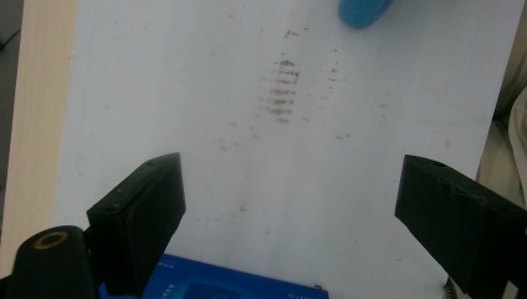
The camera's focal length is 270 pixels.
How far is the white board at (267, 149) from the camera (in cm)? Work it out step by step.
Physical size ≈ 50.6 cm
Endpoints: (61, 149), (481, 149)
Apparent size = 481 − 61 = 420 px
Distance = focal length × physical size / apparent size = 270 × 50.6 / 420 = 32.5 cm
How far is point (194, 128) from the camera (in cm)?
32.3
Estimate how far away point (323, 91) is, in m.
0.31
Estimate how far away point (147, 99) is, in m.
0.33
